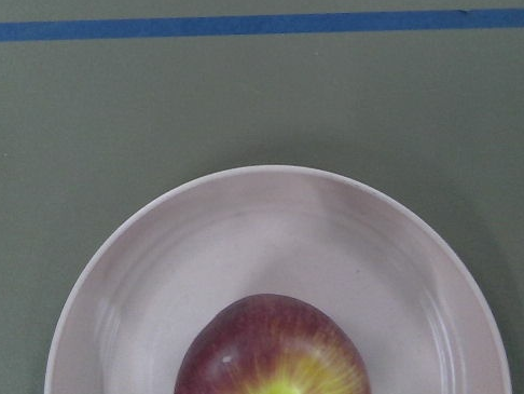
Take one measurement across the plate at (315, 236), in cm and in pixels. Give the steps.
True size ≈ 17.6 cm
Opposite edges: (73, 287), (478, 287)
Size in pixels = 478 − 73 = 405 px
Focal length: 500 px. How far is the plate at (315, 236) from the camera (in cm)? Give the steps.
Distance from the camera = focal length × true size / size in pixels = 500 × 17.6 / 405 = 21.7 cm
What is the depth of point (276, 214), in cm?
24.1
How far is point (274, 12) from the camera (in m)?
0.259
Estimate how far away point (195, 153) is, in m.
0.255
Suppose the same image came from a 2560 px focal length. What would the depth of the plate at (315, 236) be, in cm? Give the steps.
Distance from the camera = focal length × true size / size in pixels = 2560 × 17.6 / 405 = 111.2 cm
